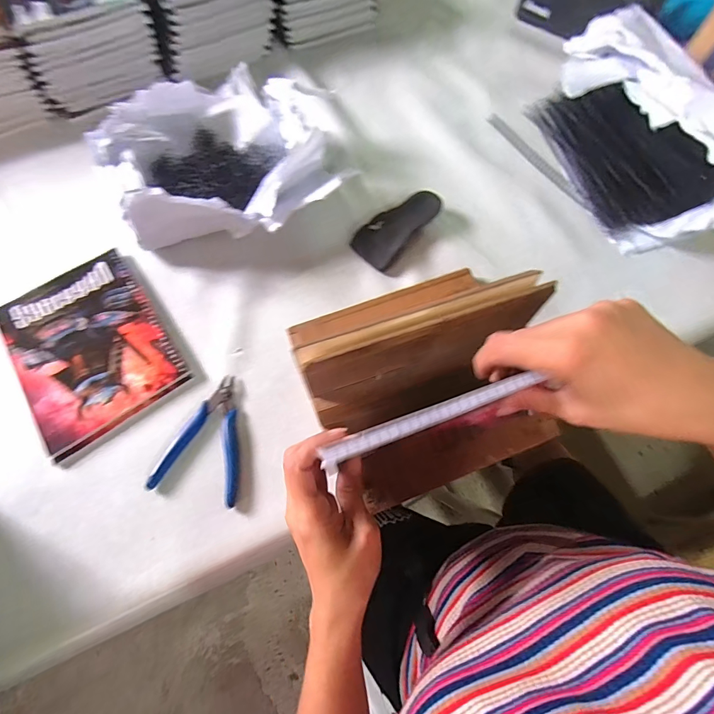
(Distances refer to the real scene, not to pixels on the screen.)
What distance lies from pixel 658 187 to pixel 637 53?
0.486 feet

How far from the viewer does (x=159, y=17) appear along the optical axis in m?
0.52

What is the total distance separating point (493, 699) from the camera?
0.21m

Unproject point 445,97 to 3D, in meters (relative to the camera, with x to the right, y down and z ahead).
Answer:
(0.130, -0.382, 0.569)

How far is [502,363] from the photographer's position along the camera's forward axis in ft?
0.77

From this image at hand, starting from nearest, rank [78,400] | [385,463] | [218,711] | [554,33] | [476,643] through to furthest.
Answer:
[476,643], [385,463], [78,400], [554,33], [218,711]

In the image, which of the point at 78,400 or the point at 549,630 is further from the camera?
the point at 78,400

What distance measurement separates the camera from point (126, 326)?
0.42 m

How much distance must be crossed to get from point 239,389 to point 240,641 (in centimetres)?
88.4

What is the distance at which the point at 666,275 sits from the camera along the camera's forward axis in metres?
0.45

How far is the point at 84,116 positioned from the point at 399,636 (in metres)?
0.82

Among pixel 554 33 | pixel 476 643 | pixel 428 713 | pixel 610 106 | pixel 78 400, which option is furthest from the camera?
pixel 554 33

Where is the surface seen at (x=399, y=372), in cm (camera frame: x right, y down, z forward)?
(3.6, 1.3, 33.1)

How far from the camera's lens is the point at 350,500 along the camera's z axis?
0.901 feet

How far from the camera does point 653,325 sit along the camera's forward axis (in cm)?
21.4

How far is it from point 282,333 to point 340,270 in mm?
105

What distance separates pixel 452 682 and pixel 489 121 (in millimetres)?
631

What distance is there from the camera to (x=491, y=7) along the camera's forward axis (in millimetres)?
639

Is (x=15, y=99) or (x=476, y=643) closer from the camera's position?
(x=476, y=643)

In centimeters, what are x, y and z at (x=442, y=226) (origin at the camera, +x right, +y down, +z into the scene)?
(10.3, -15.9, 46.9)

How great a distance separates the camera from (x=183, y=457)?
37.2cm

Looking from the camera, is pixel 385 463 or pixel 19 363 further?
pixel 19 363

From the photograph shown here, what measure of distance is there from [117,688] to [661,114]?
1.47 meters
